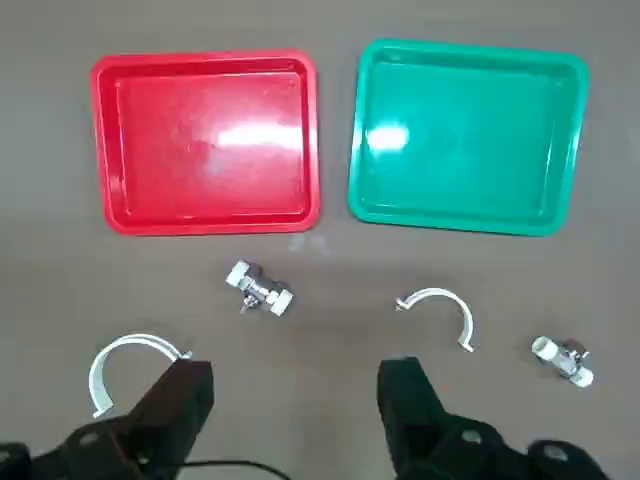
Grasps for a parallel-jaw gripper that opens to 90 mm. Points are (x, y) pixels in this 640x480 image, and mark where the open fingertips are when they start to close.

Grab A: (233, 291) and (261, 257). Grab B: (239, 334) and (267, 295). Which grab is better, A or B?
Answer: A

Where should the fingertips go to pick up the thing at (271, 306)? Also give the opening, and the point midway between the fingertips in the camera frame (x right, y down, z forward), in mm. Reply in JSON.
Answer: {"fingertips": [[245, 315], [275, 276]], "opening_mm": 81, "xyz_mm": [-100, 83, 620]}

